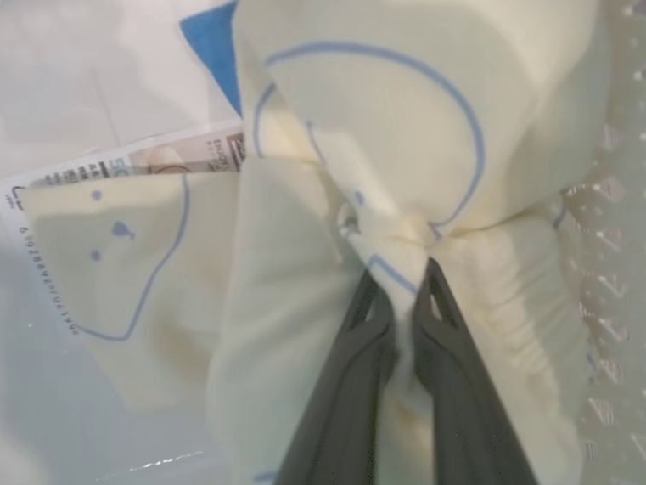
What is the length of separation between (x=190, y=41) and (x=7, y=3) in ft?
0.167

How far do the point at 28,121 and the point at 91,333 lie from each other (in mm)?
75

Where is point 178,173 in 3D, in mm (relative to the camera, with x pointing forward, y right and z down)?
(155, -49, -24)

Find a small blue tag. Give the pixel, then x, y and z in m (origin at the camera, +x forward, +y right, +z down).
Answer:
(214, 50), at (0.143, -0.036, -0.064)

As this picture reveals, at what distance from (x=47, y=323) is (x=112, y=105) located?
8.0 centimetres

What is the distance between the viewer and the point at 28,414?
17.3 centimetres

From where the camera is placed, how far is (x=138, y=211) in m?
0.155

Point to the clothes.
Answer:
(390, 110)

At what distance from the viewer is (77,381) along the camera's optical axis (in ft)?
0.572

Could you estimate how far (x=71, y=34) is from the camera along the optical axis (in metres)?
0.137

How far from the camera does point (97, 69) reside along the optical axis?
0.142 m

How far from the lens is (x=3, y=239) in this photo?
0.153 metres

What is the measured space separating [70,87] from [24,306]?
7.6 cm

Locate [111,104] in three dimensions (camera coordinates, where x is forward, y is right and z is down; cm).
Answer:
(14.6, -6.8, -4.5)

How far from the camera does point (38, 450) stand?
178 millimetres

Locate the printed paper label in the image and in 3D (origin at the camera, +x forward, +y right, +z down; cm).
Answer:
(146, 160), at (15.3, -5.9, -2.8)

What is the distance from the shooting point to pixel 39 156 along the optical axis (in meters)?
0.147
